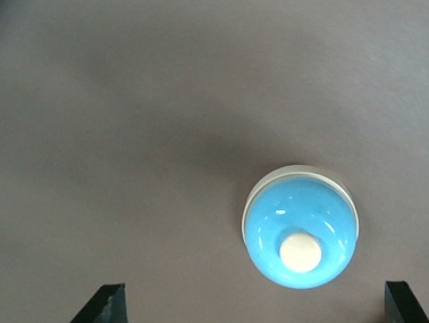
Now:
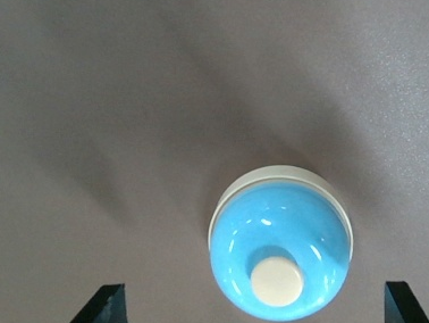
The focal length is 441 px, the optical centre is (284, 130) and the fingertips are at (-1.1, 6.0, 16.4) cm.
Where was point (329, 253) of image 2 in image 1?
[336, 220]
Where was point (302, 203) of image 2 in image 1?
[305, 190]
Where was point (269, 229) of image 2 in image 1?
[284, 216]
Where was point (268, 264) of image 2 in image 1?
[290, 242]
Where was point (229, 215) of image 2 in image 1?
[253, 216]
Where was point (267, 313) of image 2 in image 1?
[303, 280]
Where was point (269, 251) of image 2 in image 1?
[288, 232]
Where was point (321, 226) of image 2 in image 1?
[325, 203]
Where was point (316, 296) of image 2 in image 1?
[336, 255]
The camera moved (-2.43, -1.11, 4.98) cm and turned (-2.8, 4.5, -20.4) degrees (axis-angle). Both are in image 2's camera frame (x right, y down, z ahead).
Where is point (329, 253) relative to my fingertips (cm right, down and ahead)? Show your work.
Match in image 1: (336, 220)
Lens distortion: small
Corrected for the turn = (336, 220) rotated by (2.8, -4.5, 20.4) degrees = (271, 204)
Parallax in x = 271 − 329 = -58 px
Pixels from centre = 271 − 284 = -13 px
Depth = (focal length × move right − pixels from centre × move ahead) ÷ parallax = (441 × (-2.43) − (-13) × 4.98) ÷ (-58) = (-1071.63 − (-64.74)) ÷ (-58) = -1006.89 ÷ (-58) = 17.4 cm
Right of the camera = (x − centre x) × depth ÷ focal length = (329 − 284) × 17.4 ÷ 441 = 1.8 cm
Down from the camera = (y − centre y) × depth ÷ focal length = (253 − 130) × 17.4 ÷ 441 = 4.9 cm
From the fingertips = (right, down, depth) − fingertips = (1.8, 4.9, 17.4) − (-1.1, 6.0, 16.4) = (2.9, -1.1, 1.0) cm
Between the fingers? maybe
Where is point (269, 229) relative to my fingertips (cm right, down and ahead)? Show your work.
Match in image 1: (284, 216)
Lens distortion: small
Corrected for the turn = (284, 216) rotated by (2.8, -4.5, 20.4) degrees = (224, 183)
Parallax in y = 183 − 229 = -46 px
Pixels from centre = 183 − 130 = 53 px
Depth = (focal length × move down − pixels from centre × move ahead) ÷ parallax = (441 × (-1.11) − 53 × 4.98) ÷ (-46) = (-489.51 − 263.94) ÷ (-46) = -753.45 ÷ (-46) = 16.4 cm
Right of the camera = (x − centre x) × depth ÷ focal length = (269 − 284) × 16.4 ÷ 441 = -0.6 cm
Down from the camera = (y − centre y) × depth ÷ focal length = (229 − 130) × 16.4 ÷ 441 = 3.7 cm
From the fingertips = (right, down, depth) − fingertips = (-0.6, 3.7, 16.4) − (-1.1, 6.0, 16.4) = (0.5, -2.3, 0.0) cm
Between the fingers? no
